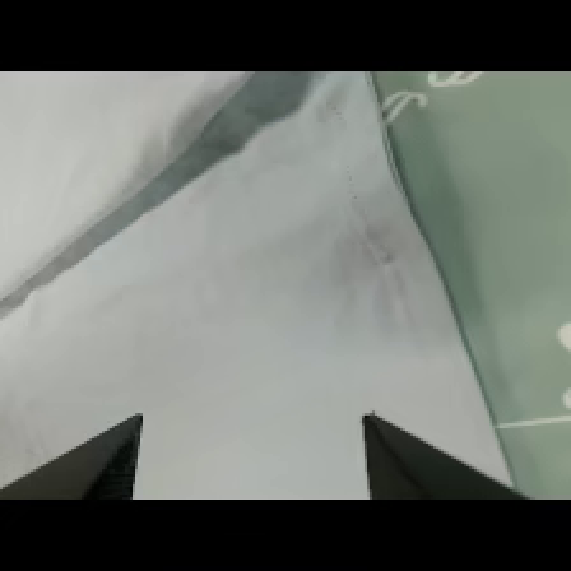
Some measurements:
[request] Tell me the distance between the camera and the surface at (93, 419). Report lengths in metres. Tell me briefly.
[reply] Estimated at 0.392 m.
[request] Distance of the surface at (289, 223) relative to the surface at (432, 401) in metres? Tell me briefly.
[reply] My estimate is 0.093 m.
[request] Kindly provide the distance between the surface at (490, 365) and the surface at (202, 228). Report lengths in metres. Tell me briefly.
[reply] About 0.143 m, straight-line.
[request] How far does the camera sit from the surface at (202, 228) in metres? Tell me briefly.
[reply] Estimated at 0.281 m.
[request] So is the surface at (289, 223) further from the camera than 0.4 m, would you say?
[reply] No.
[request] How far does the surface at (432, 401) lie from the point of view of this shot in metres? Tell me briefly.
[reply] I'd say 0.228 m.
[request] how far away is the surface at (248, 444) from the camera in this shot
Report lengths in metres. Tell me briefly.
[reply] 0.303 m or so.
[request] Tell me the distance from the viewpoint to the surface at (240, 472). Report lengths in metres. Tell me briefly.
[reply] Looks like 0.313 m.
